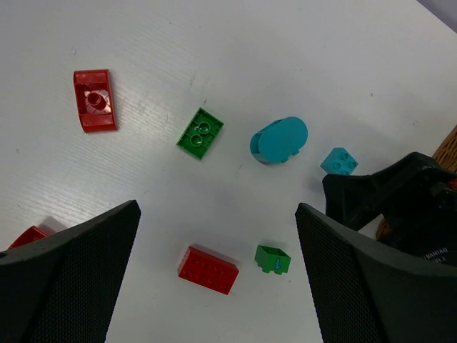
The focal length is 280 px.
Is the flat green lego near (201, 133) small enough across to fit a 2 centimeters opening? (Y/N) N
What size is the flat green lego near (201, 133) along its longest edge? Tell me briefly. The maximum extent of the flat green lego near (201, 133) is roughly 4.8 centimeters.
Verify: width of the red brick near (208, 269) > 1.6 centimeters? (Y/N) Y
How long is the red brick near (208, 269), measured along its longest visible side? Tell me briefly. End to end, the red brick near (208, 269) spans about 6.5 centimeters.
